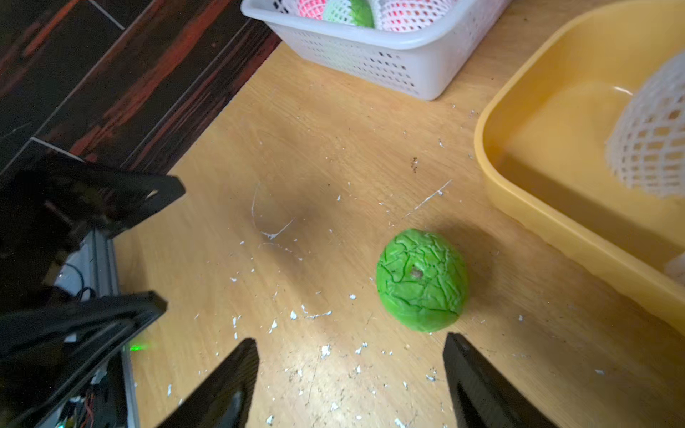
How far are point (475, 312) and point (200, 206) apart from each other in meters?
0.411

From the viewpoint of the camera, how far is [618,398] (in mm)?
146

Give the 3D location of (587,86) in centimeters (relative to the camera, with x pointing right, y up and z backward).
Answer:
(21.1, 10.2, -20.9)

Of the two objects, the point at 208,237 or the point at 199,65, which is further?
the point at 199,65

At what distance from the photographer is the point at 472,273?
0.203 m

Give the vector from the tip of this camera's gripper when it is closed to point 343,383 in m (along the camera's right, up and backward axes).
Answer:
(-0.003, -0.091, -0.116)

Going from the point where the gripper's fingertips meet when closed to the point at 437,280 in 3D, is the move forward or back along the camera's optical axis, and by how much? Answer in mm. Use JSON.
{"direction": "forward", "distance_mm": 62}

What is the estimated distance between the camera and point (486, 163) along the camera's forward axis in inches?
6.54

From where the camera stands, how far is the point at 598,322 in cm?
16.2

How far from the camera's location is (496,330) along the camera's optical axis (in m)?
0.182

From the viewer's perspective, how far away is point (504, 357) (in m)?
0.174

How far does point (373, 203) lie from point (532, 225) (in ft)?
0.461

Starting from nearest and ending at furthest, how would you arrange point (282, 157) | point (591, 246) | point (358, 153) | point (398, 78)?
point (591, 246) < point (398, 78) < point (358, 153) < point (282, 157)

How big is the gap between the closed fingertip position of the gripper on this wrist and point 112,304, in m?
0.111

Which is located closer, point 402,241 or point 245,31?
point 402,241

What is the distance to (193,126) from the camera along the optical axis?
54.7cm

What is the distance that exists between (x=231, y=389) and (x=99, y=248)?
0.598 m

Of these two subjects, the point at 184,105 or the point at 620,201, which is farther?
the point at 184,105

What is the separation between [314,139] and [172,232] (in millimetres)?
287

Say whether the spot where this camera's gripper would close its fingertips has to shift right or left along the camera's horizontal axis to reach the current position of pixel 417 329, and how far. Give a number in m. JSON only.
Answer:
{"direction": "right", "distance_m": 0.048}

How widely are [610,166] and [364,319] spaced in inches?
9.10

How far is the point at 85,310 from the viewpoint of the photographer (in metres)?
0.104

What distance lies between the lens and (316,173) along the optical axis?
31.7cm

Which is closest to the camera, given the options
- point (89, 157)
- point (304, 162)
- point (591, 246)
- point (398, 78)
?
point (591, 246)

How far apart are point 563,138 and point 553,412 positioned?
19.5 centimetres

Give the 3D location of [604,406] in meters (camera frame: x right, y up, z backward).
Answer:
(0.159, -0.113, -0.147)

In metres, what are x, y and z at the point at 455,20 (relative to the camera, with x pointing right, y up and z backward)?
(0.079, 0.129, -0.173)
